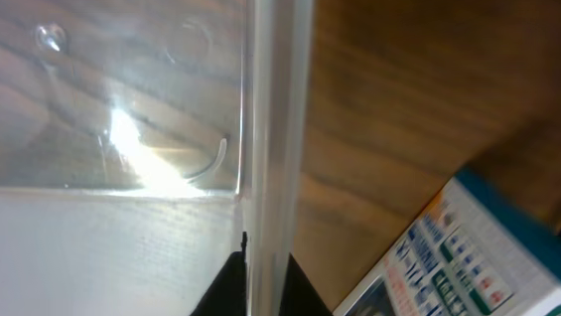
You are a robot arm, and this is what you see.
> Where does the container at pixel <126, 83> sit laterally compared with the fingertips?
left by 2.5 in
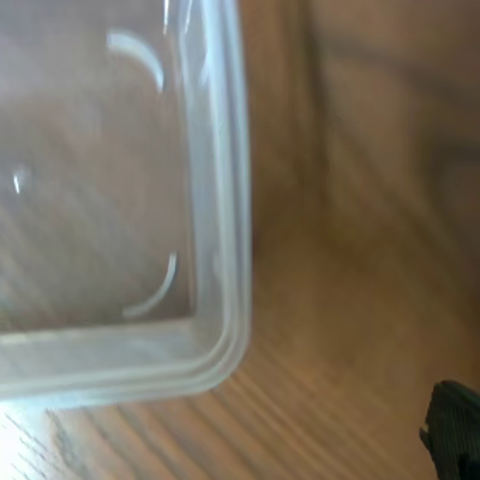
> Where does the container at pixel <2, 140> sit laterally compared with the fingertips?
left by 4.2 in
